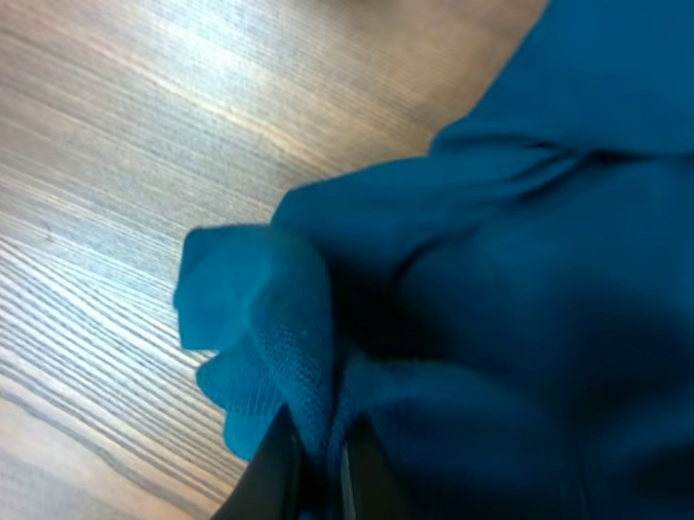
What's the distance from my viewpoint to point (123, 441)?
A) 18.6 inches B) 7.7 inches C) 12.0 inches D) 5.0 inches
C)
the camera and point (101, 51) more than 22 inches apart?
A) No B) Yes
A)
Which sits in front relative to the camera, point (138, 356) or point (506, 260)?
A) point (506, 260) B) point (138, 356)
A)
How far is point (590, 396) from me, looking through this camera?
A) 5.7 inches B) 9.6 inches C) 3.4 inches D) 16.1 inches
B)
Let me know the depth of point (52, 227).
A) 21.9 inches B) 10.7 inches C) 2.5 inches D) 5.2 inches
B)
